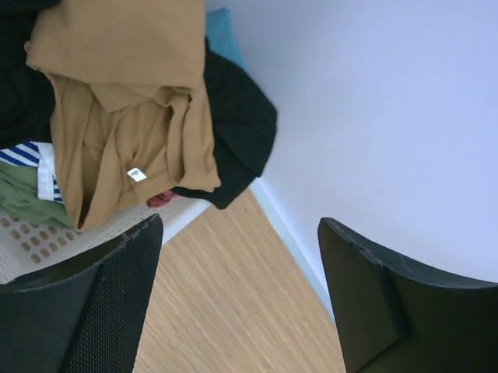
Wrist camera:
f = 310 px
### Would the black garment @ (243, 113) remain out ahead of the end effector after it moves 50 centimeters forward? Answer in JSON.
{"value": false}

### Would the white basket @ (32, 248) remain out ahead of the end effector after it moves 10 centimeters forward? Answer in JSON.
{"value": false}

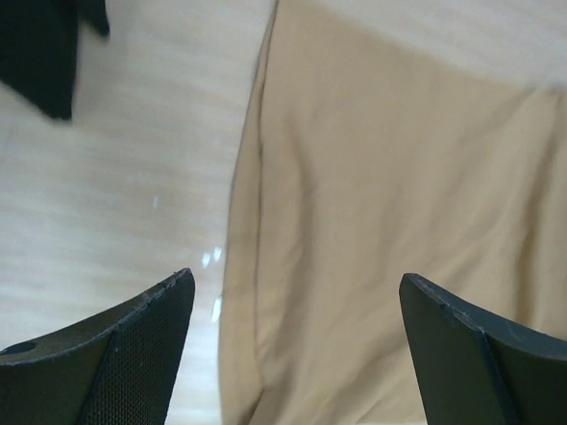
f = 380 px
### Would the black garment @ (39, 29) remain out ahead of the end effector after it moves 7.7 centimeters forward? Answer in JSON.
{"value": true}

